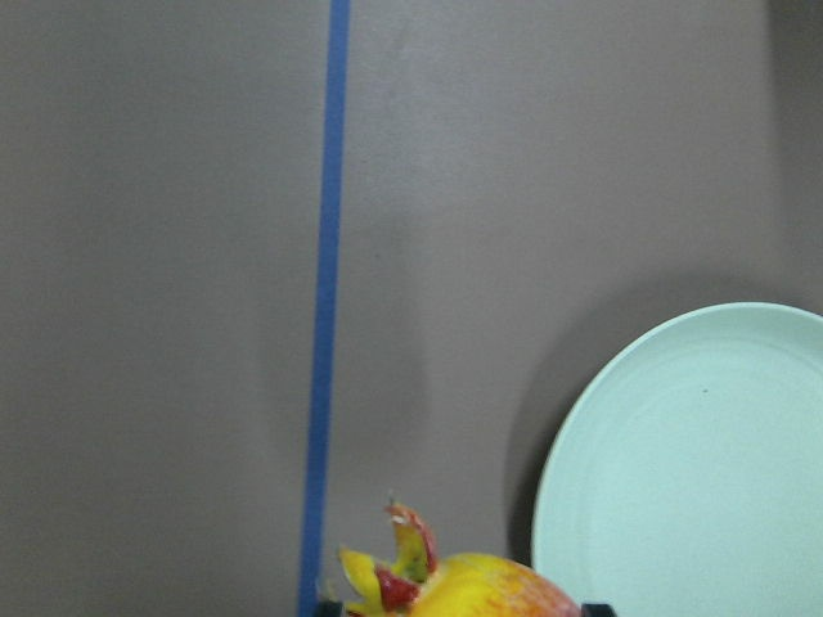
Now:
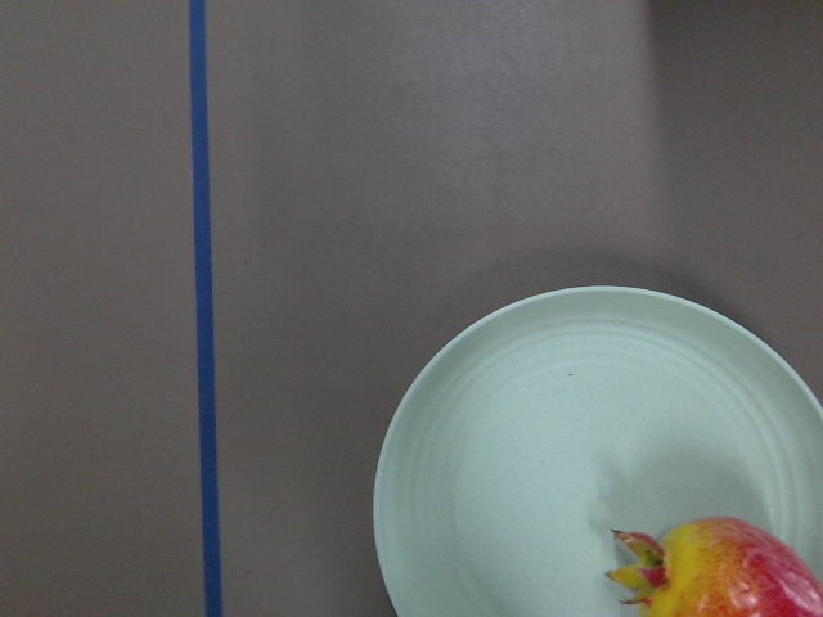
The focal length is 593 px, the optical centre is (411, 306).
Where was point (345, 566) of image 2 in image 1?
hidden
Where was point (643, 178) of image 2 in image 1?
[758, 202]
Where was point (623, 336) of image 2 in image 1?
[750, 351]
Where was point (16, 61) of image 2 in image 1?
out of view
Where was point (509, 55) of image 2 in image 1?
[643, 68]
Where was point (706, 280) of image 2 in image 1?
[809, 304]
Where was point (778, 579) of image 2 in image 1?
out of view
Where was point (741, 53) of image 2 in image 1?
out of view
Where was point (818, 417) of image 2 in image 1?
out of view
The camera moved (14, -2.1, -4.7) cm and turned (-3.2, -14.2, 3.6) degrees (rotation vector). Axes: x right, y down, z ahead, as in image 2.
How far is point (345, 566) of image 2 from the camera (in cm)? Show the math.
Match in image 1: hidden, so can't triangulate
Estimated depth: about 32.6 cm
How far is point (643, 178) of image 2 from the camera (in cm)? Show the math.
Match in image 1: (758, 202)
Lens distortion: small
Without the rotation = (758, 202) rotated by (3.2, 14.2, -3.6) degrees = (991, 110)
Disparity in x = 991 - 643 = 348 px
Pixels from centre = 991 - 411 = 580 px
Depth = (focal length * move right - pixels from centre * move ahead) / disparity = (593 * 14 - 580 * (-4.7)) / 348 = (8302 - (-2726)) / 348 = 11028 / 348 = 31.7 cm
